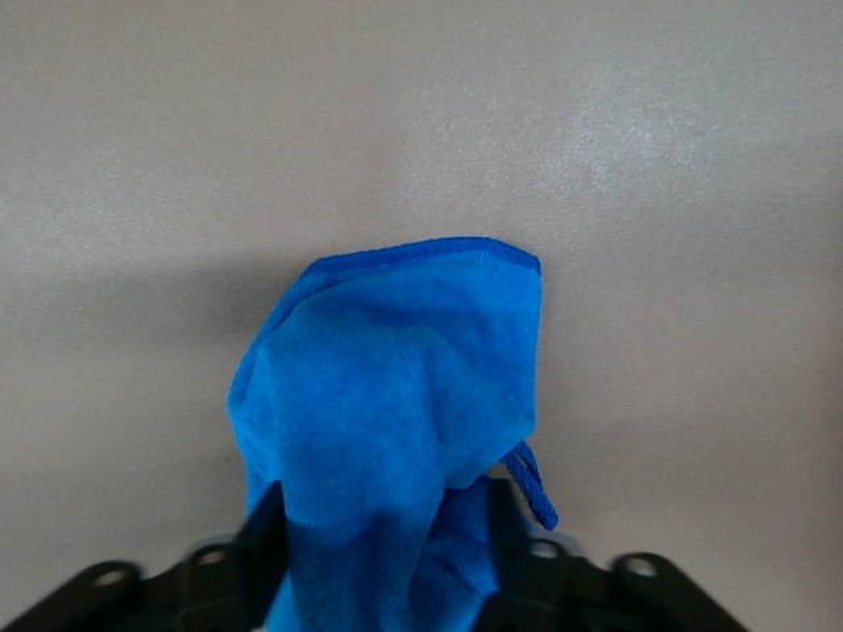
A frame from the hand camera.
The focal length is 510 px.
[request] To line the hand up with the cloth at 394,368, how far left or right, and how far up or down?
Options: right by 3 millimeters and up by 51 millimeters | right by 3 millimeters and down by 51 millimeters
[reply] right by 3 millimeters and up by 51 millimeters
